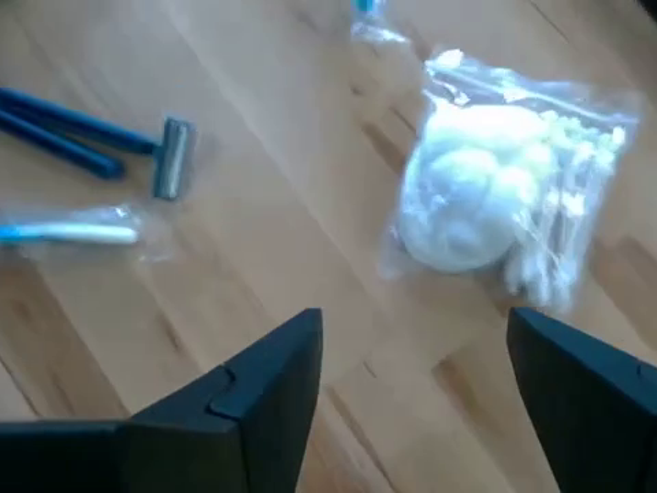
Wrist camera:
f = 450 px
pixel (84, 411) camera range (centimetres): 23.7
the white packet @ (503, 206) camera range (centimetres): 17.4
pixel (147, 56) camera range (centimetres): 23.9
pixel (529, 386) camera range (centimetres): 8.9
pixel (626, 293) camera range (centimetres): 18.2
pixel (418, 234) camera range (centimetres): 18.9
